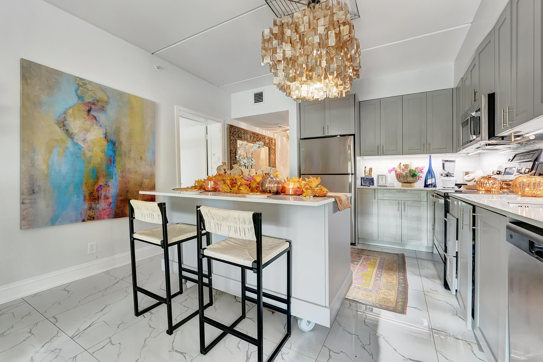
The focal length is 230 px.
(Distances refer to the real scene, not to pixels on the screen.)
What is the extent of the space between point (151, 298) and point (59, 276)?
114 cm

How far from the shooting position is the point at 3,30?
2.01m

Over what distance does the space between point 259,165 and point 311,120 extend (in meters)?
2.27

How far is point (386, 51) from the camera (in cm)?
315

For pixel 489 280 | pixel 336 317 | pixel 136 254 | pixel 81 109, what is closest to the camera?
pixel 489 280

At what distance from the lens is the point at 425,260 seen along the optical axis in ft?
9.73

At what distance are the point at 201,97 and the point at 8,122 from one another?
2.52m

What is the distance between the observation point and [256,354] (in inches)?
54.6

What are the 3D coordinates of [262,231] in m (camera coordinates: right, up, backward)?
(-0.07, -0.39, -1.77)

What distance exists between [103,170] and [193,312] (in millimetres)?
1960

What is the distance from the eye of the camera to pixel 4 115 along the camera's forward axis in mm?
2010

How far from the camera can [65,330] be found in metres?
1.59

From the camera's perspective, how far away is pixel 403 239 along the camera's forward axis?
11.2 feet

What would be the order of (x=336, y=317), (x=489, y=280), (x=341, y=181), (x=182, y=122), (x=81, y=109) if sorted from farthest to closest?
(x=182, y=122) → (x=341, y=181) → (x=81, y=109) → (x=336, y=317) → (x=489, y=280)

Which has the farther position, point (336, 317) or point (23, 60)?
point (23, 60)

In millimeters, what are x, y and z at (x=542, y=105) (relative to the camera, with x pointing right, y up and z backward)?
(1469, 412, -1235)

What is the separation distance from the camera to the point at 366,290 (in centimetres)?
217

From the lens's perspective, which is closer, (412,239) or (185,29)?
(185,29)

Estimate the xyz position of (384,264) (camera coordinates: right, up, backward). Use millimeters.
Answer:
(1399, -1030, -2822)

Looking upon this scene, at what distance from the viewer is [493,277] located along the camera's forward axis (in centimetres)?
114

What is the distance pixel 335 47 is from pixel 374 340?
7.10 feet

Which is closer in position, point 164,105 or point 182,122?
point 164,105

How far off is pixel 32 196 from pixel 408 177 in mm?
4645
